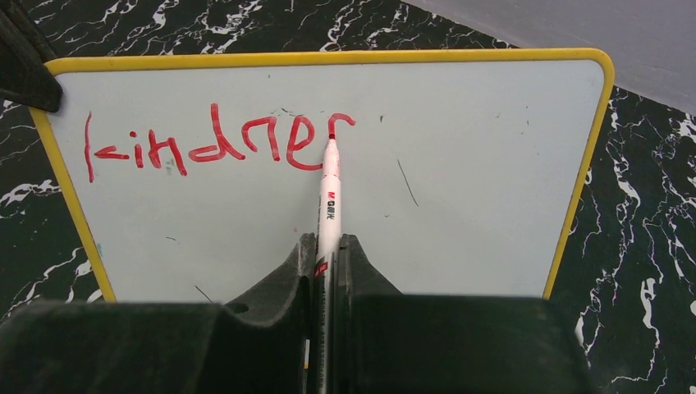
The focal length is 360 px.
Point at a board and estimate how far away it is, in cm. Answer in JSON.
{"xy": [185, 137], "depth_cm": 17.1}
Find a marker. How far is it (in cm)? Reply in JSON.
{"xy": [329, 231], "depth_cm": 14.3}
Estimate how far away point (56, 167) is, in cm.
16.6
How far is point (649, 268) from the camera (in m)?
0.347
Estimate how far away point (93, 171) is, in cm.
17.0
